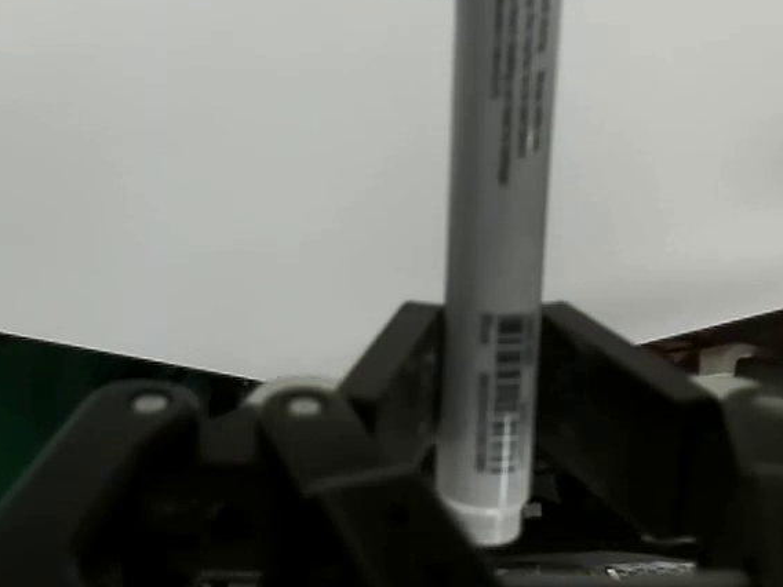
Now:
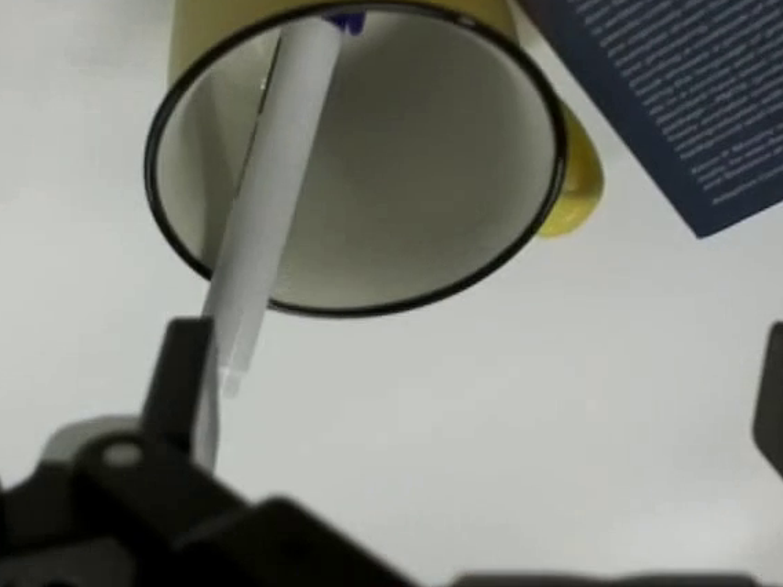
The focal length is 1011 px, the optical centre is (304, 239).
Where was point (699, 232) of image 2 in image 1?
out of view
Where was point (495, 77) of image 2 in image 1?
out of view
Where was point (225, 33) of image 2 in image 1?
out of view
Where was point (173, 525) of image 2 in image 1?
on the gripper
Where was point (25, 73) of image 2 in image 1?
out of view
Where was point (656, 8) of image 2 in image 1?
out of view
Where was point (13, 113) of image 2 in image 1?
out of view
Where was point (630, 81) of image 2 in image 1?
out of view
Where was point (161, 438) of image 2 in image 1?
on the gripper
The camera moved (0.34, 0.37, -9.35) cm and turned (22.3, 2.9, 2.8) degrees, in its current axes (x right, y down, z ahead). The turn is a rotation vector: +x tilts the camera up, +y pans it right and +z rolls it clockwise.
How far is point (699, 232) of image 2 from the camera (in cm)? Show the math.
Match in image 1: out of view, so can't triangulate
Depth by eye ≈ 30.5 cm
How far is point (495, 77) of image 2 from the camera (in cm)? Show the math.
Match in image 1: out of view, so can't triangulate
Depth by eye ≈ 24.8 cm
